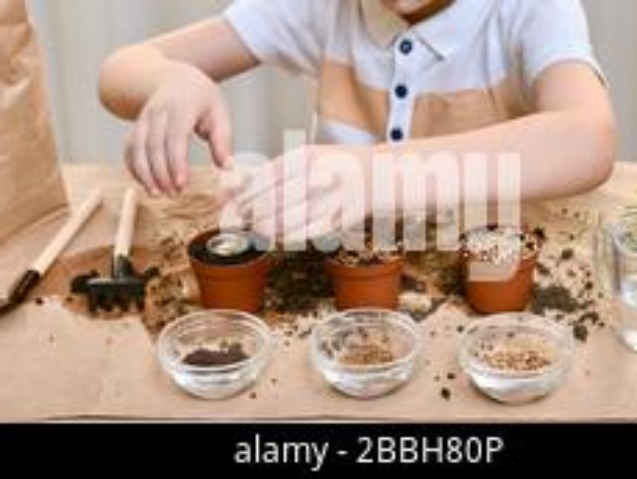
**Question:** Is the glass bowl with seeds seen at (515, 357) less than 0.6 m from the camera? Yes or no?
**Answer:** No

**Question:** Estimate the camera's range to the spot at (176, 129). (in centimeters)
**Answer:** Approximately 155.8 cm

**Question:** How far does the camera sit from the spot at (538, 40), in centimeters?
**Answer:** Approximately 165.4 cm

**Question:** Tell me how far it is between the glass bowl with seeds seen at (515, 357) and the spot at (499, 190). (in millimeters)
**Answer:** Approximately 176 mm

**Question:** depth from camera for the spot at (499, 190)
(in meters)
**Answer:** Approximately 1.522 m

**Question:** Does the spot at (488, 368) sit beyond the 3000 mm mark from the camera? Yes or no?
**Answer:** No

